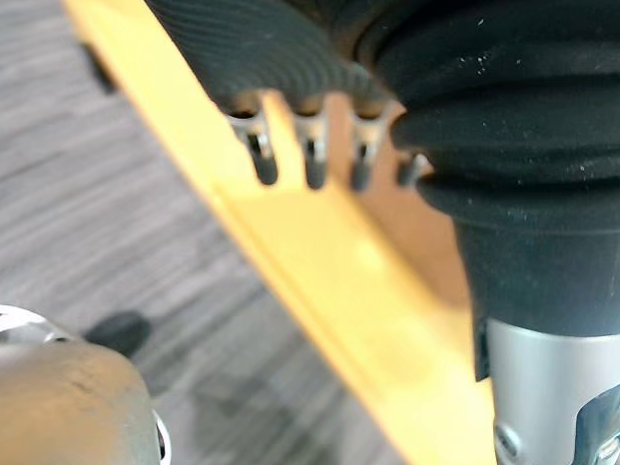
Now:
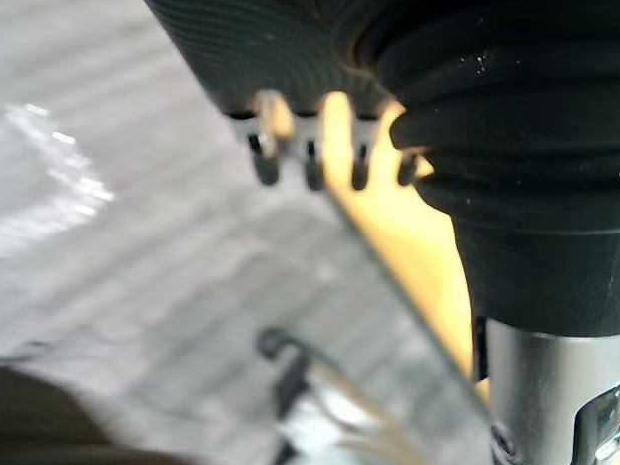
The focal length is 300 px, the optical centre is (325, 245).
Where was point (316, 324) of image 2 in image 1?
[132, 253]
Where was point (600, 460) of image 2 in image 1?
on the gripper
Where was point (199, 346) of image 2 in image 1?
out of view
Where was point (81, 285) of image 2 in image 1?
out of view
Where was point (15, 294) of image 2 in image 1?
out of view
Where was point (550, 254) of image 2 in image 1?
on the gripper
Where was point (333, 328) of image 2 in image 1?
[153, 259]
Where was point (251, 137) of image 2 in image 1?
on the gripper
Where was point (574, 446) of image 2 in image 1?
on the gripper
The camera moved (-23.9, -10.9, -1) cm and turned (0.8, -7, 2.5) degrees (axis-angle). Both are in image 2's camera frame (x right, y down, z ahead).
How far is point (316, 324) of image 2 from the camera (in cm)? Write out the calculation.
Match in image 1: (132, 253)
Lens distortion: small
With the camera's turn undone = (132, 253) rotated by (-0.8, 7, -2.5) degrees = (181, 264)
Shift in x = 181 - 316 = -135 px
Pixels from centre = 181 - 325 = -144 px
Depth = (focal length * move right - pixels from centre * move ahead) / shift = (300 * (-23.9) - (-144) * (-1)) / (-135) = (-7170 - 144) / (-135) = -7314 / (-135) = 54.2 cm
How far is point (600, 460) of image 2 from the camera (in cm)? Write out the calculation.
Match in image 1: it moves with the camera, so can't triangulate
Depth ≈ 7.1 cm
